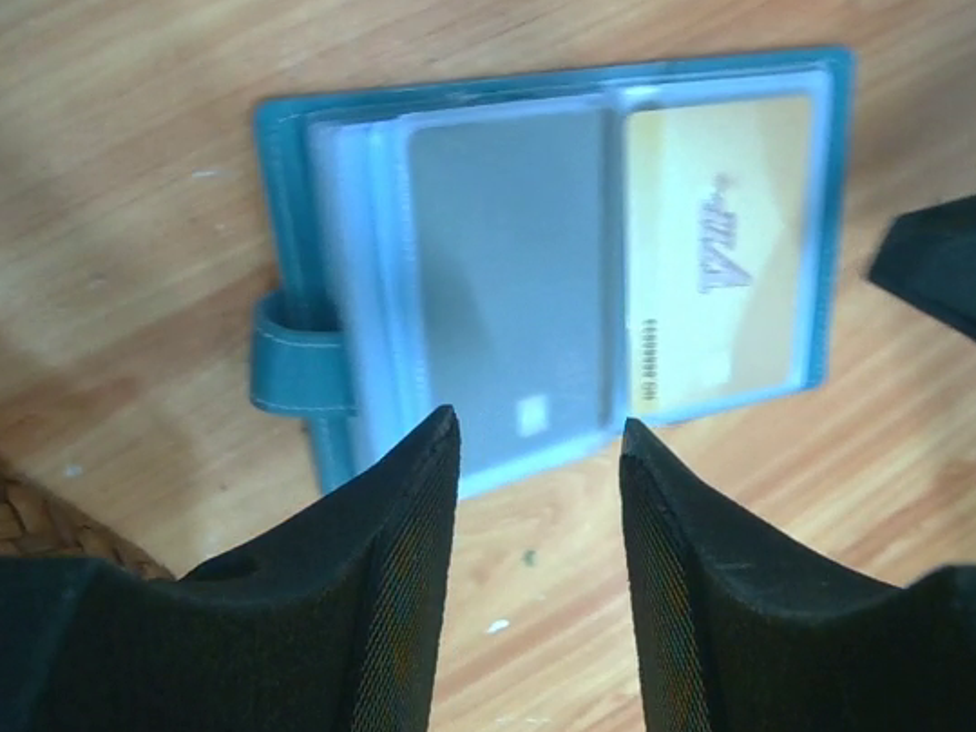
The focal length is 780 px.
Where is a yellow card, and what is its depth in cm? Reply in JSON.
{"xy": [719, 153], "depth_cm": 20.2}
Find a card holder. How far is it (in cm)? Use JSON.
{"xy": [516, 216], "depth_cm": 17.8}
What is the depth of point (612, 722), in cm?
28.4
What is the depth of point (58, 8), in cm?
14.5
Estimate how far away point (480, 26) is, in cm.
17.6
